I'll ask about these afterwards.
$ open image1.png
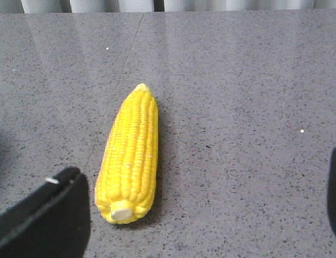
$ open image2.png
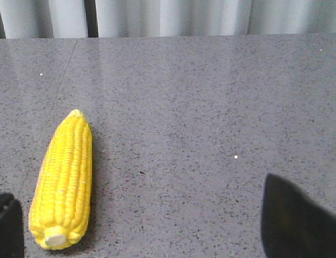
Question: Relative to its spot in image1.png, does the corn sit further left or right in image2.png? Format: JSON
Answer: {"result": "left"}

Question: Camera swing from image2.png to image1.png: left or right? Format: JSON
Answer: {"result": "left"}

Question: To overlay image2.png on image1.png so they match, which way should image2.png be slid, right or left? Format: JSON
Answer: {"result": "right"}

